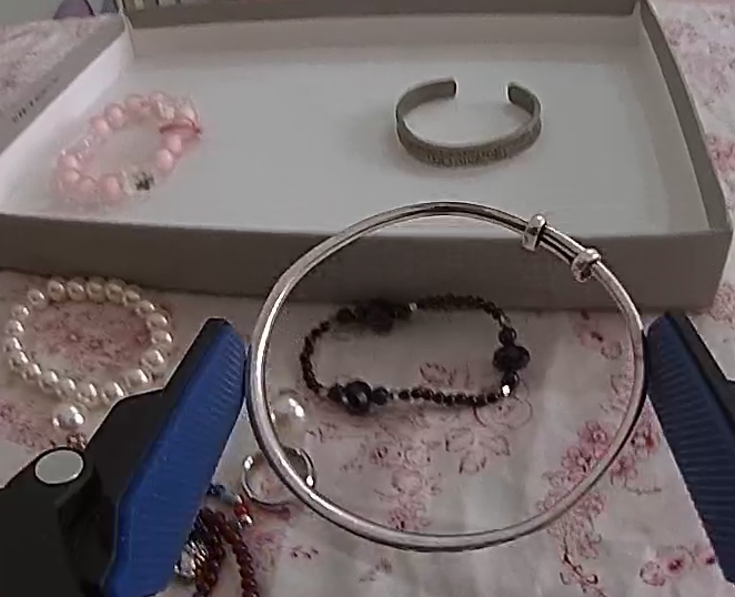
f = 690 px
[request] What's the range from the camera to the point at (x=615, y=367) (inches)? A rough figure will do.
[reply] 8 inches.
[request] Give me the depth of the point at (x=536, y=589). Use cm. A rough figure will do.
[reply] 16 centimeters.
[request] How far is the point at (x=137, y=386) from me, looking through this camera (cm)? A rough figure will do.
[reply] 22 centimeters.
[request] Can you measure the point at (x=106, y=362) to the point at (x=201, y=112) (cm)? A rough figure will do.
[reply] 17 centimeters.
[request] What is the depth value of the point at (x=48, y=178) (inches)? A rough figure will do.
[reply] 13 inches.
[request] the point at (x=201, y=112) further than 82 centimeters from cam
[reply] No.
